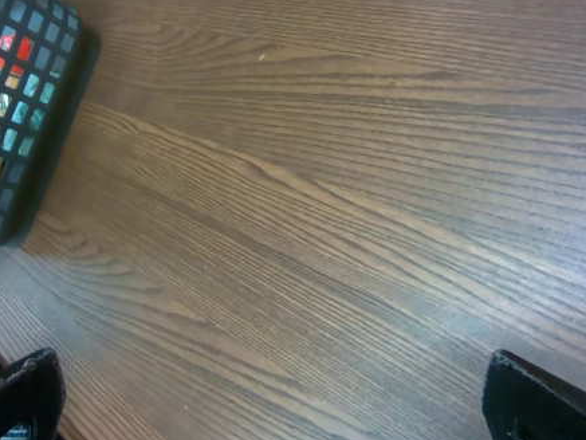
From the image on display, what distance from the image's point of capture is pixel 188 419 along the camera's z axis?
406mm

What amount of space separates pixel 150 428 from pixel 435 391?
27.7 centimetres

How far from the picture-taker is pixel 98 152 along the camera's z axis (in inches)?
21.42

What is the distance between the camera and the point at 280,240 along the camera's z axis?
1.306ft

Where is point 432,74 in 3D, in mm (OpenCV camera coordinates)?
(115, -121, 365)

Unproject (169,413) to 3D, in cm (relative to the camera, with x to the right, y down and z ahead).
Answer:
(-12.0, 18.8, 41.6)

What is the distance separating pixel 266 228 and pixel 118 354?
0.722ft

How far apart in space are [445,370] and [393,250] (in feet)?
0.312

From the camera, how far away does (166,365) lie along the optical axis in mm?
428

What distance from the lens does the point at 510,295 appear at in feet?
1.011

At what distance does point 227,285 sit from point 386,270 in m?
0.153

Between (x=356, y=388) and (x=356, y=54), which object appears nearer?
(x=356, y=388)

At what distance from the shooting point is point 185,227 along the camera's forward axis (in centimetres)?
45.3

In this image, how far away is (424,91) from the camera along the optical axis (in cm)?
36.5

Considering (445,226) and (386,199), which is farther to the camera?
(386,199)

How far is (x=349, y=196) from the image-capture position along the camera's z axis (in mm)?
377

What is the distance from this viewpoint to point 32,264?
1.844ft

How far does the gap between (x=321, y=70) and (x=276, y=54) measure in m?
0.059

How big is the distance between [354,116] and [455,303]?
17.9cm

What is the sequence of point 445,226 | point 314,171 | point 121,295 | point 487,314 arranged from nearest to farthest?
point 487,314
point 445,226
point 314,171
point 121,295

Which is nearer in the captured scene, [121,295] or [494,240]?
[494,240]

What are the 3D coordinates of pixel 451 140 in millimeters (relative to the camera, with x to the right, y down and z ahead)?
(124, -63, 347)

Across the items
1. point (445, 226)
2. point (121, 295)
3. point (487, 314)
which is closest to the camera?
point (487, 314)
